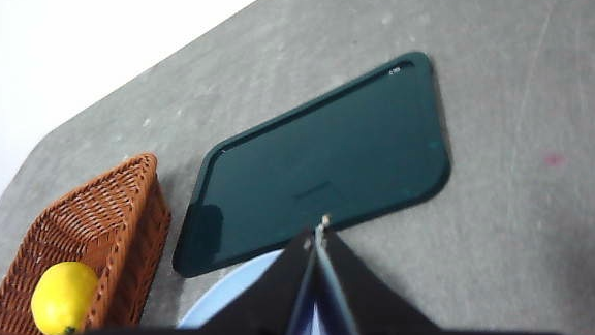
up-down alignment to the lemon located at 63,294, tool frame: down 0.185 m
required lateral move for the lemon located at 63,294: left
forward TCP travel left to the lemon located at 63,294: 0.220 m
